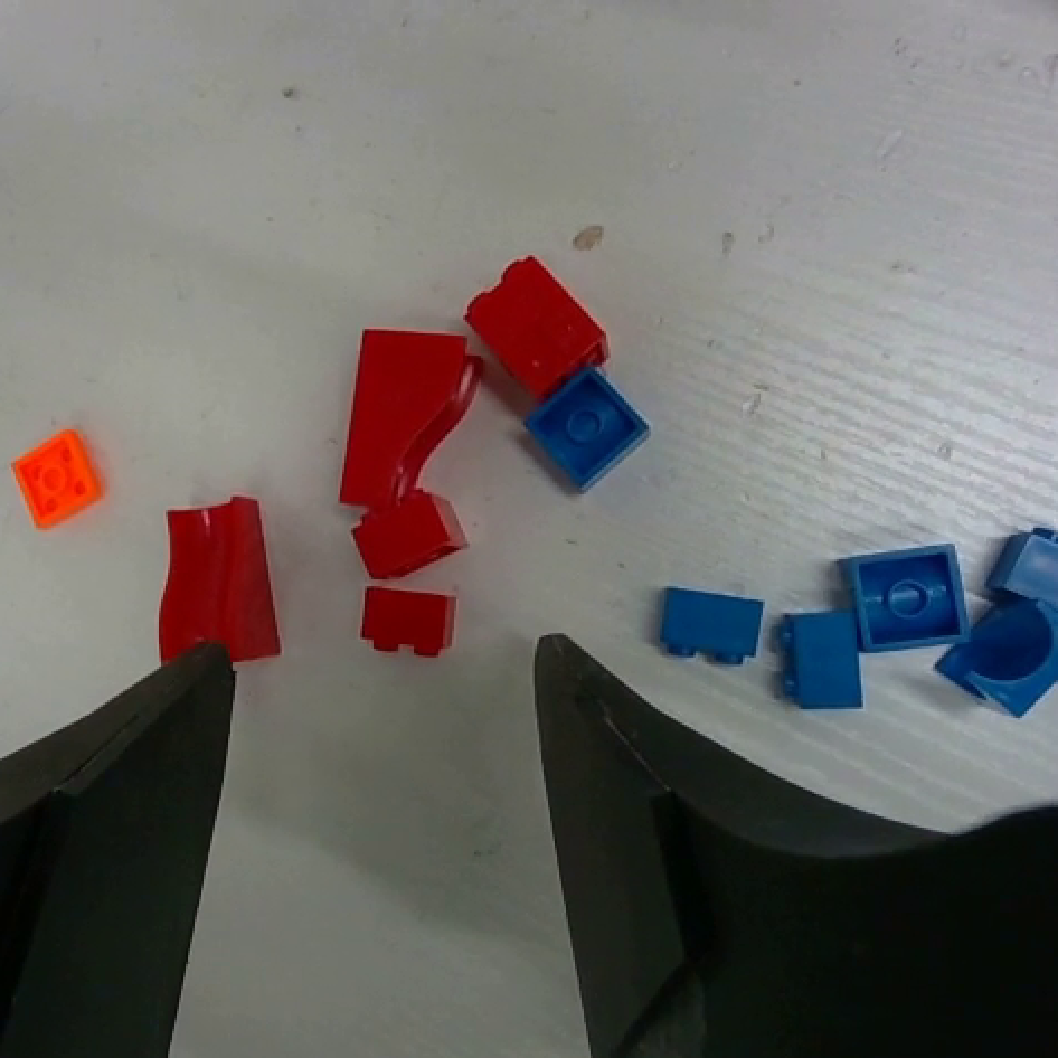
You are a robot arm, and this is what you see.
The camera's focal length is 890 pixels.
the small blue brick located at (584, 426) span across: 15 millimeters
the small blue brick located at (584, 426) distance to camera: 155 millimeters
